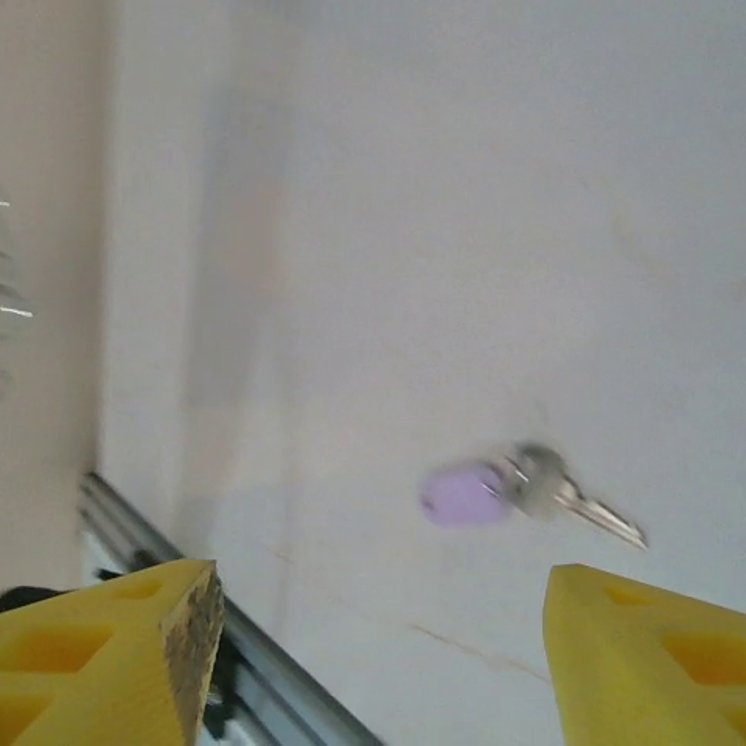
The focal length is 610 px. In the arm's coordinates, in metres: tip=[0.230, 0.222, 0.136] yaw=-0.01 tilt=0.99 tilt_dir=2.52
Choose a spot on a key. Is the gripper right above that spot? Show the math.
Key: pixel (502, 490)
Where the gripper would land: (721, 504)
Error right in the image ≈ -0.078 m
Error up in the image ≈ -0.006 m, ignoring height (the point only appears above the landing spot because of the viewpoint)
Image right, in the arm's axes = (cos(yaw), sin(yaw)) = (cos(-0.01), sin(-0.01)) = (1.000, -0.010)
Image up, in the arm's axes = (-sin(yaw), cos(yaw)) = (0.010, 1.000)
Move = error right · image right + error up · image up = -0.078 · (1.000, -0.010) + (-0.006) · (0.010, 1.000) = (-0.078, -0.005) m
New position = tip + move = (0.230, 0.222) + (-0.078, -0.005) = (0.152, 0.217) m
Length of the move = √((-0.078)² + (-0.005)²) = 0.078 m
Lined up (within 0.02 m)? 0.078 ≥ 0.02, so no
